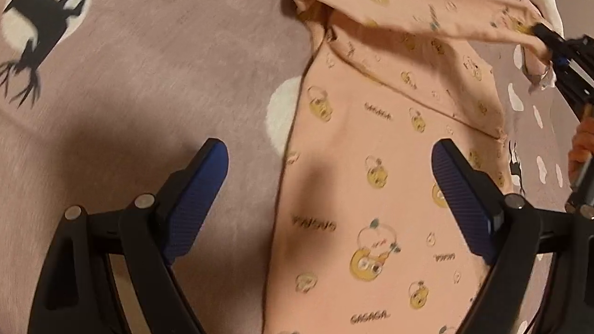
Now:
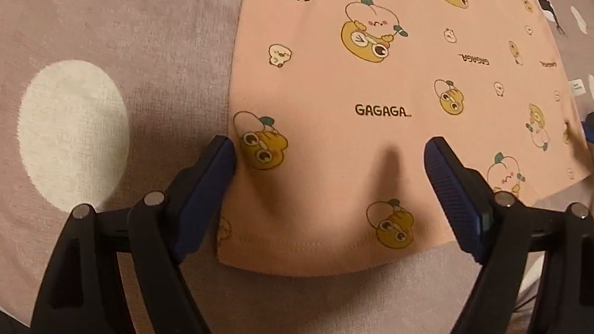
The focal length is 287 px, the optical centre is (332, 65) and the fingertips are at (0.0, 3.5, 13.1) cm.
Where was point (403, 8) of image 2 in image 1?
[400, 220]
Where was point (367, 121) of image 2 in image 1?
[357, 327]
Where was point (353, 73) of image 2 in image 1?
[355, 292]
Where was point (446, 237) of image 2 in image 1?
out of view
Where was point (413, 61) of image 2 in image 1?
[398, 272]
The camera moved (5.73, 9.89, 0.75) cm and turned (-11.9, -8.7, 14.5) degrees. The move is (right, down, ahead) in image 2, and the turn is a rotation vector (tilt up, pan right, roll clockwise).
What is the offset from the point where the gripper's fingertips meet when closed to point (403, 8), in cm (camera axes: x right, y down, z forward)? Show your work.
Match in image 1: (400, 220)
Lens distortion: too large to triangulate
Depth by eye ≈ 19.3 cm
Right of the camera ≈ 4.9 cm
Down from the camera ≈ -4.0 cm
From the fingertips = (right, down, depth) - fingertips = (4.9, -4.0, 19.3) - (0.0, 3.5, 13.1) = (4.9, -7.5, 6.2) cm
Between the fingers? no
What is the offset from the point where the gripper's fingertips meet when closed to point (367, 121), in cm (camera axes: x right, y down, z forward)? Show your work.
Match in image 1: (357, 327)
Lens distortion: too large to triangulate
Depth by eye ≈ 14.2 cm
Right of the camera = (x - centre x) × depth / focal length = (367 - 332) × 14.2 / 287 = 1.7 cm
Down from the camera = (y - centre y) × depth / focal length = (121 - 65) × 14.2 / 287 = 2.8 cm
From the fingertips = (right, down, depth) - fingertips = (1.7, 2.8, 14.2) - (0.0, 3.5, 13.1) = (1.7, -0.7, 1.1) cm
Between the fingers? maybe
